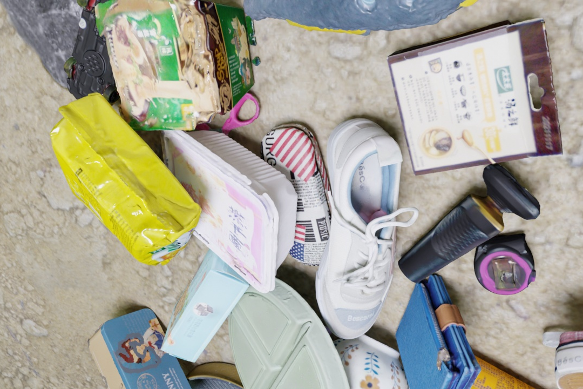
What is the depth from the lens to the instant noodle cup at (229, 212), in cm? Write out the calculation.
Opposite edges: (162, 132), (291, 247)
Physical size across the view ≈ 18.4 cm
Size in the image = sqrt((291 - 162)^2 + (247 - 132)^2) = 173 px
Focal length ≈ 500 px
Distance from the camera = focal length * physical size / size in the image = 500 * 18.4 / 173 = 53.2 cm
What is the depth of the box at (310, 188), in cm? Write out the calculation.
Opposite edges: (279, 125), (318, 265)
Physical size across the view ≈ 15.9 cm
Size in the image = sqrt((318 - 279)^2 + (265 - 125)^2) = 145 px
Distance from the camera = focal length * physical size / size in the image = 500 * 15.9 / 145 = 54.8 cm
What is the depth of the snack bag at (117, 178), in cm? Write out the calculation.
Opposite edges: (59, 108), (185, 245)
Physical size across the view ≈ 20.3 cm
Size in the image = sqrt((185 - 59)^2 + (245 - 108)^2) = 186 px
Distance from the camera = focal length * physical size / size in the image = 500 * 20.3 / 186 = 54.6 cm
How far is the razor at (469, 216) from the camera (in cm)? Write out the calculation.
Opposite edges: (415, 282), (517, 181)
Physical size across the view ≈ 14.2 cm
Size in the image = sqrt((517 - 415)^2 + (282 - 181)^2) = 144 px
Distance from the camera = focal length * physical size / size in the image = 500 * 14.2 / 144 = 49.3 cm
